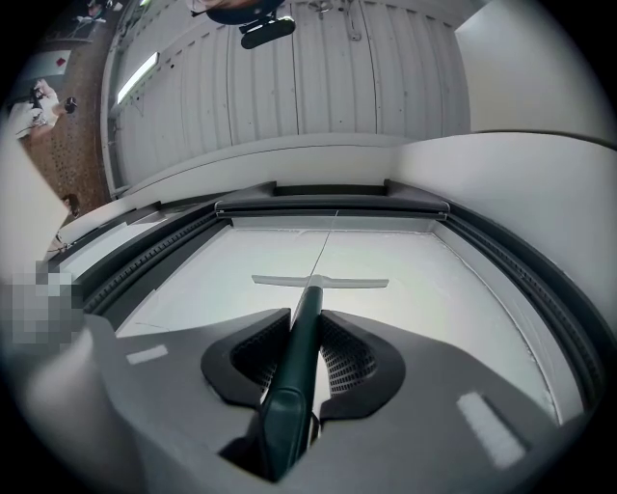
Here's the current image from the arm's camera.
Measured from the camera, the farther of the spot at pixel (222,164) and the spot at pixel (346,357) is the spot at pixel (222,164).
Of the pair the spot at pixel (246,299) and the spot at pixel (246,135), the one farther out is the spot at pixel (246,135).
The depth of the spot at pixel (201,174) is 45.8in.
